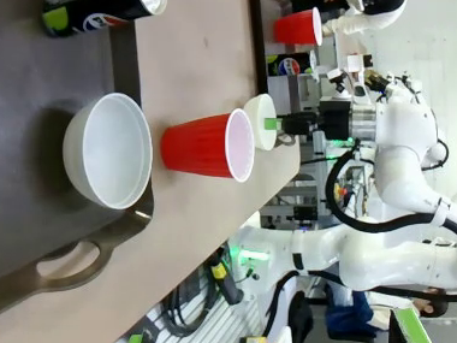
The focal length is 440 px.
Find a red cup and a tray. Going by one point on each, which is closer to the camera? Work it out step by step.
Red cup: at (214, 145), depth ~ 56.1 cm
Tray: at (4, 87), depth ~ 35.1 cm
Compare the depths: 35.1 < 56.1
Answer: tray
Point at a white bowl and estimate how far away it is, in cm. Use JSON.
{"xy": [107, 141], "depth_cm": 47.0}
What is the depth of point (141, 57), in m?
0.570
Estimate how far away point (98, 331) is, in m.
0.475
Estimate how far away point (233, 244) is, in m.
1.208
